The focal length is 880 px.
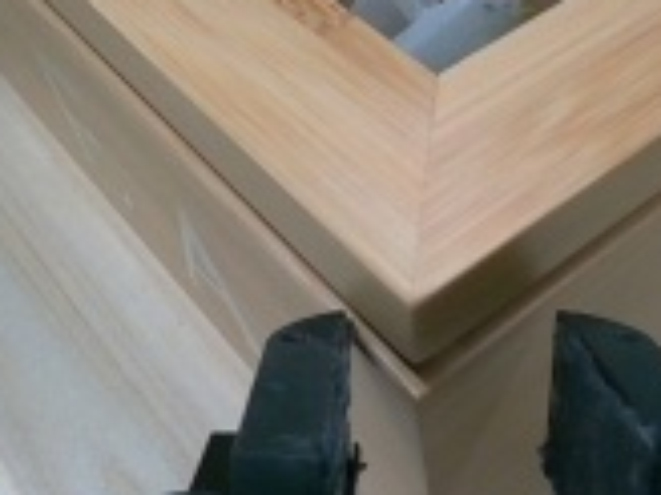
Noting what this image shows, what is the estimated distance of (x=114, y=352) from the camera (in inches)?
7.86

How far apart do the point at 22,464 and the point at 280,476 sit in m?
0.135

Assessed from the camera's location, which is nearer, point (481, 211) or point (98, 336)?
point (481, 211)

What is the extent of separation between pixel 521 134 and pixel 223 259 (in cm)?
6.3

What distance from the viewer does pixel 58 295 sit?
212 mm

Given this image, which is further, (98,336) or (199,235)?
(98,336)

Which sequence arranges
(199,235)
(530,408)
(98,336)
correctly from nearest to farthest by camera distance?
1. (530,408)
2. (199,235)
3. (98,336)

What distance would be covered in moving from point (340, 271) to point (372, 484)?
2.97 inches

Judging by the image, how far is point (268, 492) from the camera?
68 mm

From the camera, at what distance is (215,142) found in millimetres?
94

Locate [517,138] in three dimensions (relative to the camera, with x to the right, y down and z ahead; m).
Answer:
(0.018, -0.010, 0.082)

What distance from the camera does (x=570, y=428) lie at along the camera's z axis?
87mm

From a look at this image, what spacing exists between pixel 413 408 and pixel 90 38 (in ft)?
0.221

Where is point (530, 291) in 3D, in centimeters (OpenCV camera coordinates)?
(2.0, 0.5, 8.7)

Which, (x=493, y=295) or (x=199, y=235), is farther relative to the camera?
(x=199, y=235)

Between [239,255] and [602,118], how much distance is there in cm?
5.3

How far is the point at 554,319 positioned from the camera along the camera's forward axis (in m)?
0.092

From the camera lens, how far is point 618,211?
0.085 m

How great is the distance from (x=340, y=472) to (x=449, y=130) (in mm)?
34

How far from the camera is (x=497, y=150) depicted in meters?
0.082

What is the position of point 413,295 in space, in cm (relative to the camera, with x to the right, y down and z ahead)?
(0.7, 0.4, 7.4)

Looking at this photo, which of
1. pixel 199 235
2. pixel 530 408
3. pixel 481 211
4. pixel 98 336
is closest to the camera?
pixel 481 211

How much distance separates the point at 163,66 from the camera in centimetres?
9.5
